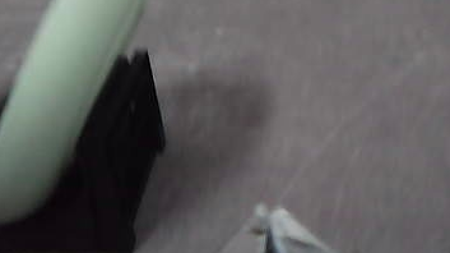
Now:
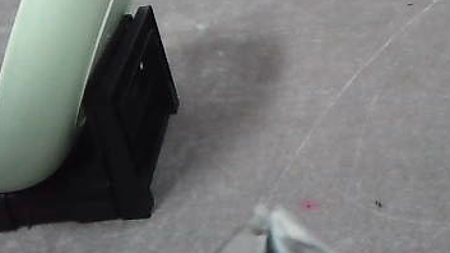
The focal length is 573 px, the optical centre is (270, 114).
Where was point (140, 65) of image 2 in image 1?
[132, 107]
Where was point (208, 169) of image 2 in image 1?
[191, 211]
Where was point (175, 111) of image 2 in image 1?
[162, 152]
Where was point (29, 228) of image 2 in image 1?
out of view
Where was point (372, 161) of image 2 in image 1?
[351, 214]
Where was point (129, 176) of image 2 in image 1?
[114, 215]
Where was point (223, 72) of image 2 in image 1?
[211, 114]
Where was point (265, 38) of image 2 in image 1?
[254, 84]
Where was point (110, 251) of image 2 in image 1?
out of view
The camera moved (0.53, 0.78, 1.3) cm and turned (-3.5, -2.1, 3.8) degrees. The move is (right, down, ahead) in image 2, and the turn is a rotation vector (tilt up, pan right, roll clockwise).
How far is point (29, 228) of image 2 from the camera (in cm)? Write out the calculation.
In image 1: out of view, so can't triangulate
Depth ≈ 32.9 cm
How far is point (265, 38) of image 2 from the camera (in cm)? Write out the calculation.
In image 1: (254, 84)
Lens distortion: small
With the camera's turn undone = (254, 84) rotated by (3.5, 2.1, -3.8) degrees = (272, 49)
Shift in y = 49 - 38 = 11 px
Pixels from centre = 49 - 114 = -65 px
Depth = (focal length * move down - pixels from centre * move ahead) / shift = (573 * 0.78 - (-65) * 1.3) / 11 = (446.94 - (-84.5)) / 11 = 531.44 / 11 = 48.3 cm
